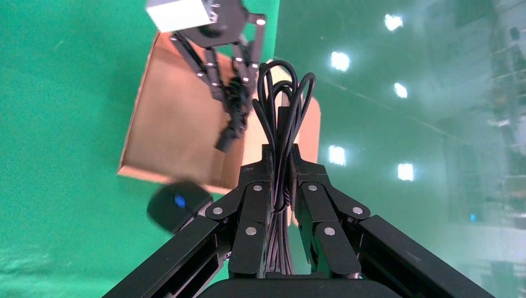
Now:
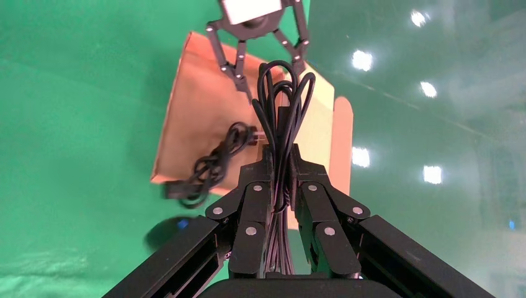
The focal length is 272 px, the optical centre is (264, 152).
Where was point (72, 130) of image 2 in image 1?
[35, 125]
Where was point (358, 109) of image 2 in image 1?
[329, 108]
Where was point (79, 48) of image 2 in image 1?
[43, 43]
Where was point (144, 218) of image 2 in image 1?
[110, 213]
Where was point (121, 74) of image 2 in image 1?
[88, 70]
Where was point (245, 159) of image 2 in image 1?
[214, 156]
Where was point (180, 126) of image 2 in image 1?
[149, 123]
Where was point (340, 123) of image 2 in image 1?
[311, 121]
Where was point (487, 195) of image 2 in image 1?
[453, 191]
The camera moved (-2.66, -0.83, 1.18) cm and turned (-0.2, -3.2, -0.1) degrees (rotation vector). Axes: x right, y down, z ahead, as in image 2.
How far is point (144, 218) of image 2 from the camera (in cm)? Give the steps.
Match in image 1: (110, 213)
Lens distortion: small
With the camera's turn undone = (110, 213) rotated by (0.2, 3.2, 0.1) degrees = (129, 210)
Disparity in x = 129 − 144 = -15 px
Pixels from centre = 129 − 264 = -135 px
Depth = (focal length × move right − pixels from centre × move ahead) ÷ disparity = (272 × (-2.66) − (-135) × 1.18) ÷ (-15) = (-723.52 − (-159.3)) ÷ (-15) = -564.22 ÷ (-15) = 37.6 cm
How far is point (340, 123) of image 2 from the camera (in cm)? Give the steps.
Match in image 1: (311, 121)
Lens distortion: small
With the camera's turn undone = (311, 121) rotated by (0.2, 3.2, 0.1) degrees = (327, 120)
Disparity in x = 327 − 340 = -13 px
Pixels from centre = 327 − 264 = 63 px
Depth = (focal length × move right − pixels from centre × move ahead) ÷ disparity = (272 × (-2.66) − 63 × 1.18) ÷ (-13) = (-723.52 − 74.34) ÷ (-13) = -797.86 ÷ (-13) = 61.4 cm
